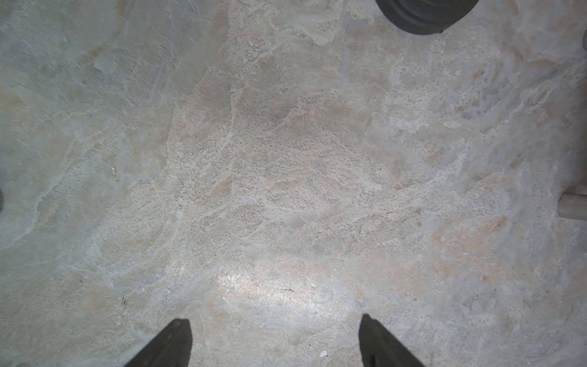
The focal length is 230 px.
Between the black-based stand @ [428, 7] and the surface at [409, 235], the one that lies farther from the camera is the surface at [409, 235].
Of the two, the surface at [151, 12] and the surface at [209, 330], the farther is the surface at [209, 330].
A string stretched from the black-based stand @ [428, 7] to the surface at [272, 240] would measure 228 mm.
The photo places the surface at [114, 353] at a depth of 192 mm.
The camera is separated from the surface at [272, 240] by 213 mm.
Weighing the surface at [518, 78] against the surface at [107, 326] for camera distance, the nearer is the surface at [107, 326].
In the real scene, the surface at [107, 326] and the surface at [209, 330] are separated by 93 mm, point to point.
